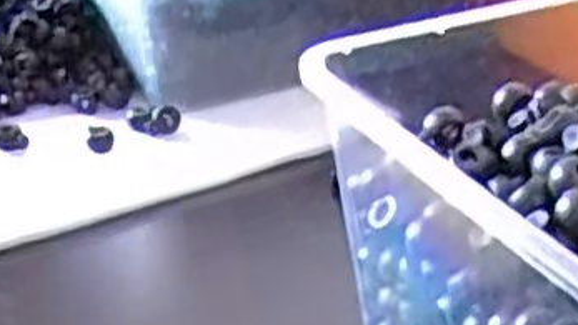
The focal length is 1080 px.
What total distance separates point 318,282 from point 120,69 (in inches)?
9.30

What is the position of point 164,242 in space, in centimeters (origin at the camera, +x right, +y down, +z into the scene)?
(-6.9, 4.4, 59.4)

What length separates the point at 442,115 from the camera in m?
0.456

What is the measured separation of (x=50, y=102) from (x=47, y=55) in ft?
0.120

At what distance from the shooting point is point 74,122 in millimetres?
675

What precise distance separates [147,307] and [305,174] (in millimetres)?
144

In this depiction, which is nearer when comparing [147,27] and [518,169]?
[518,169]

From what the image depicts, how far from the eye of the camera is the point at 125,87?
712 mm

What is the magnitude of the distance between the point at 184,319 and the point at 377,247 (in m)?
0.151

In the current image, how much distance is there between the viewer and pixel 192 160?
0.649 meters

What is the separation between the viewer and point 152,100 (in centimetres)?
68.2

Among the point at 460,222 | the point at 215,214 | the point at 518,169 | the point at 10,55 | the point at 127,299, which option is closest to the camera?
the point at 460,222

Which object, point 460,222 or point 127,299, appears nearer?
point 460,222

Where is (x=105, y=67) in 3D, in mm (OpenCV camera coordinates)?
(-123, -64, 719)

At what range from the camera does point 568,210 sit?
369 mm

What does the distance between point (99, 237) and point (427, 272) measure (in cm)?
24.4

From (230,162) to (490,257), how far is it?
30.6 centimetres

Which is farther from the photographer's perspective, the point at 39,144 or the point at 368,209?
the point at 39,144

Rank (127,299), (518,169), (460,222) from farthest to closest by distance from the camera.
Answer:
(127,299) > (518,169) > (460,222)

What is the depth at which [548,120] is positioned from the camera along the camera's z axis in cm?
42.7

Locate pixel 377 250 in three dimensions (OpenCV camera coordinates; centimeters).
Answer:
(3.5, 3.5, 43.9)

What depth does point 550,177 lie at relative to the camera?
38.6cm

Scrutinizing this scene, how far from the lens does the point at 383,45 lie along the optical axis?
0.461 metres
